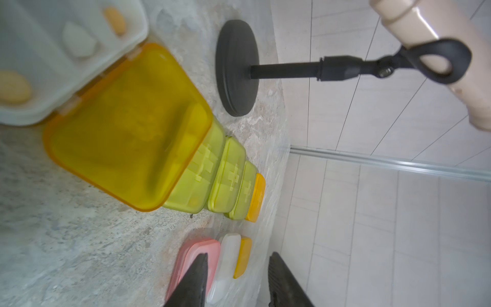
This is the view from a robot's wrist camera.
Operator: Say whether the arm needs to shift left or right to align with the orange-yellow lid located at <259, 187>.
Robot: right
Operator: Find the depth of the orange-yellow lid located at <259, 187>. In cm, please.
Robot: 35.5 cm
